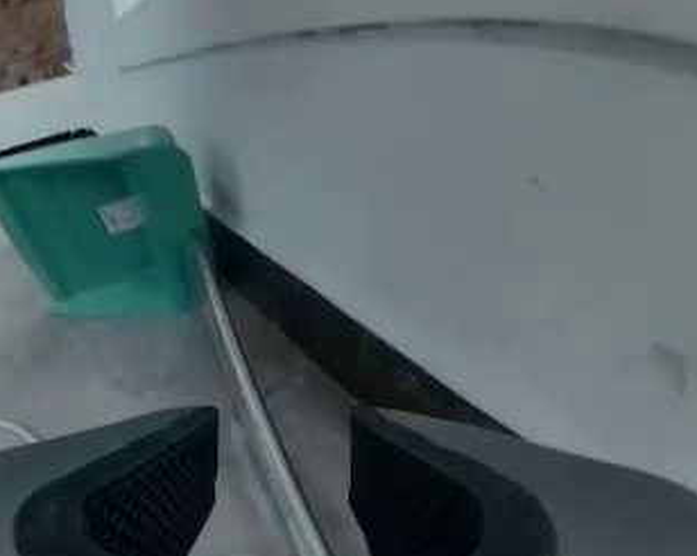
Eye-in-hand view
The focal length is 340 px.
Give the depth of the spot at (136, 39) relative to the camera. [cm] 37.1 centimetres
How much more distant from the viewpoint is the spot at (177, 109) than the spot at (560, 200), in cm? 22.4 centimetres
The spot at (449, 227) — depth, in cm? 16.6 centimetres
